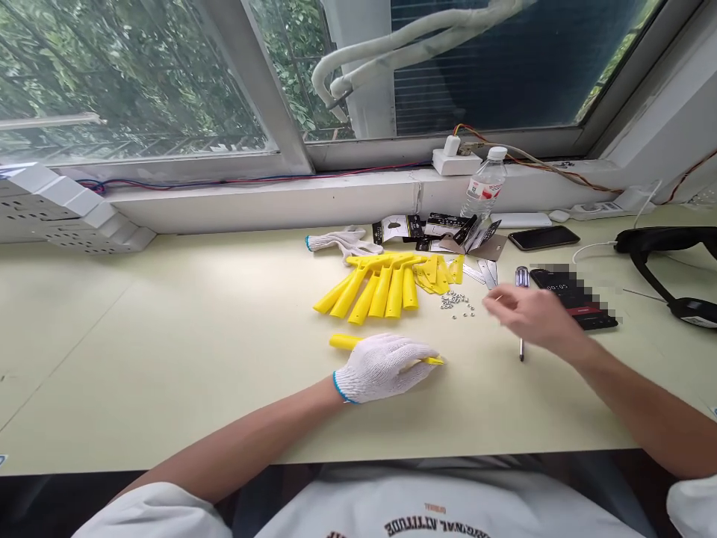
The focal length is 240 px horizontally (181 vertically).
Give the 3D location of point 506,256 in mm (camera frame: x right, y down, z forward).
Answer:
(331, -38, 489)

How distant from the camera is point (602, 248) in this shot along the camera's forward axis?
455 millimetres

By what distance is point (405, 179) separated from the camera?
535 mm

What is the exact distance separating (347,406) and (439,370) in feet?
0.49

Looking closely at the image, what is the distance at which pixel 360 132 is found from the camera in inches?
27.05

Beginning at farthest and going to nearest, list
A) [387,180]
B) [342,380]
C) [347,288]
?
[387,180] > [347,288] > [342,380]

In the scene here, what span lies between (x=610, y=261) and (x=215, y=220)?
36.21 inches

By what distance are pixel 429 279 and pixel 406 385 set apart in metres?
0.26

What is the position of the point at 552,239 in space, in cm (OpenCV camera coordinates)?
(69.5, -14.1, 76.1)

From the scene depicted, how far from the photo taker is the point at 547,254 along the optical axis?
471mm

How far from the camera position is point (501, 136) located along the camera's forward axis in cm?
55.2

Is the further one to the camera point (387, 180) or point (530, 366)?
point (387, 180)

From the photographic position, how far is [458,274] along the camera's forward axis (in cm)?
47.3

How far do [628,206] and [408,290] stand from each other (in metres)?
0.62

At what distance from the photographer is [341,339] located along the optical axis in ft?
1.31

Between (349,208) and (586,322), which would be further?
(349,208)

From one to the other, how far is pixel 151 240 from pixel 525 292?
89.7 cm

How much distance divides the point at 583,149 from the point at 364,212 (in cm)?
58.2

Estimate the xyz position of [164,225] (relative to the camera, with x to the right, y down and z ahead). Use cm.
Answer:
(-48.9, -14.8, 68.8)

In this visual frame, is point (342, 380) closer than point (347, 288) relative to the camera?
Yes

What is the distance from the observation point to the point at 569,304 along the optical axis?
0.38 meters

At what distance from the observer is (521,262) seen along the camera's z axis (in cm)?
46.4

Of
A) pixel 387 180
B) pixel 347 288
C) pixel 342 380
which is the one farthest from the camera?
pixel 387 180
